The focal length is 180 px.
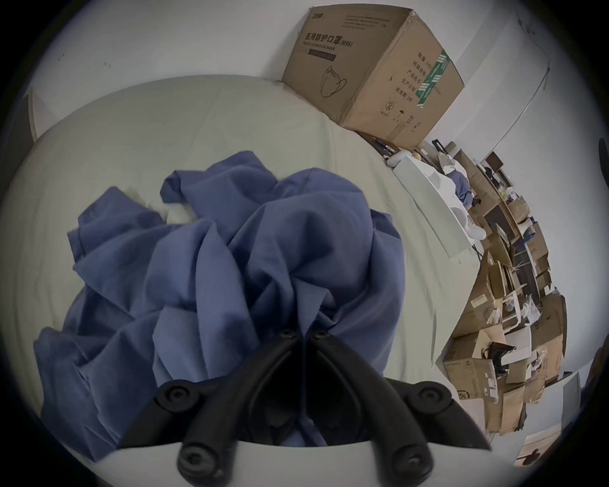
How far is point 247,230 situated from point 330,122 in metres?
0.52

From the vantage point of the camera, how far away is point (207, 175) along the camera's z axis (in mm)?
176

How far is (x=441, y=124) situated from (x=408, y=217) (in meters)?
2.18

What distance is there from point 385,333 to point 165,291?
16.4 cm

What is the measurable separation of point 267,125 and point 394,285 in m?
0.37

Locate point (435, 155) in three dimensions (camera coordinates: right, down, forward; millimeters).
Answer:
(702, -478, 729)

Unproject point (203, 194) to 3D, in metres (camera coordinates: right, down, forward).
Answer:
(-0.101, -0.049, 0.158)

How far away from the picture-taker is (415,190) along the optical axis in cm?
38.8

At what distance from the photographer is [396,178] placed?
1.350 ft

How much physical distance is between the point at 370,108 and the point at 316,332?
64.5 cm

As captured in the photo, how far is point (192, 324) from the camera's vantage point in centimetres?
10.6

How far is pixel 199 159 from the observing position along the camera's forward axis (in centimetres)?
20.7

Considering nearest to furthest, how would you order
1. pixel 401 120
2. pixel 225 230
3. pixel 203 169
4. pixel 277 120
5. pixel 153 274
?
pixel 153 274 < pixel 225 230 < pixel 203 169 < pixel 277 120 < pixel 401 120

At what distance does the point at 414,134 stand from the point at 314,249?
860 mm

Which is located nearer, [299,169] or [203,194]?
[203,194]

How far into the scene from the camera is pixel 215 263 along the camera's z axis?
0.12 m

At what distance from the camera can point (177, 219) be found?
6.12 inches

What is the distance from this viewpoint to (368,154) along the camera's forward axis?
1.371 feet

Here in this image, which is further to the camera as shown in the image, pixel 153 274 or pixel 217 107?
pixel 217 107

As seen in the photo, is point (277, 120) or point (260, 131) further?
point (277, 120)

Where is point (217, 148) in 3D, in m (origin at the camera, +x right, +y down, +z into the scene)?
(-0.133, -0.146, 0.231)

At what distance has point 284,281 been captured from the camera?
0.12m

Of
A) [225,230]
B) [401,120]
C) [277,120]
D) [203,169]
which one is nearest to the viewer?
[225,230]
